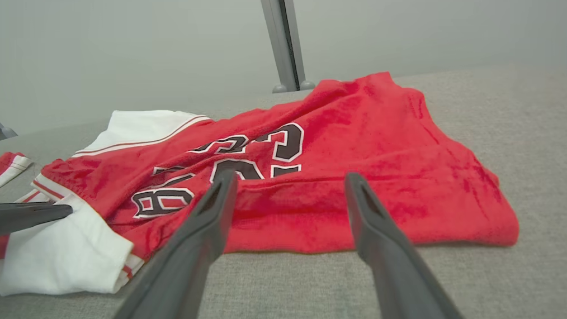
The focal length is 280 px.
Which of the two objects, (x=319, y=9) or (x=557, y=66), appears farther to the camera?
(x=319, y=9)

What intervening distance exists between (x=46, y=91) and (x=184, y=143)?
0.787 metres

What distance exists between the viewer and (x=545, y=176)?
190mm

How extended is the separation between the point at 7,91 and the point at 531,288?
1.207 m

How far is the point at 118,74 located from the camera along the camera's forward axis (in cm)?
72.2

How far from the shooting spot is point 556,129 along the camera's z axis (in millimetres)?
224

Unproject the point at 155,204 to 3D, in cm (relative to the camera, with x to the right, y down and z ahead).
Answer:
(-9.8, 3.5, 21.1)

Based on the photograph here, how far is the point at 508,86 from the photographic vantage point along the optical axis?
0.959 feet

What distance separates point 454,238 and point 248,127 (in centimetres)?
20.7

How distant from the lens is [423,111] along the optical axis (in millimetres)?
265

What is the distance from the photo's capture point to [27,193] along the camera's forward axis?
0.316 metres

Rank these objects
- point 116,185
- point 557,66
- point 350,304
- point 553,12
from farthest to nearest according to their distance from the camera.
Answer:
point 553,12 → point 557,66 → point 116,185 → point 350,304

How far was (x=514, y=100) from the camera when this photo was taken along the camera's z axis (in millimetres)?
269

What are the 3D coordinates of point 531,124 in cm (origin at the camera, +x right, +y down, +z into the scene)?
(22.7, -3.3, 23.4)

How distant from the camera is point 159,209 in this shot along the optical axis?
0.211 metres

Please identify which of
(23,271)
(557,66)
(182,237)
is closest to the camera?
(182,237)

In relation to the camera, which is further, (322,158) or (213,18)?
(213,18)

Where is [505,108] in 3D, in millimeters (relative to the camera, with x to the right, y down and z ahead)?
(223, -52, 259)

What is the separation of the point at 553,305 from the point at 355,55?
22.26 inches

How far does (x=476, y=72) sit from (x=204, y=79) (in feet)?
1.907

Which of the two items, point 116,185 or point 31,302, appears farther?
point 116,185

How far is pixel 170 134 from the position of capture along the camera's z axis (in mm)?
317

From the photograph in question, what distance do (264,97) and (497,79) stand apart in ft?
0.983
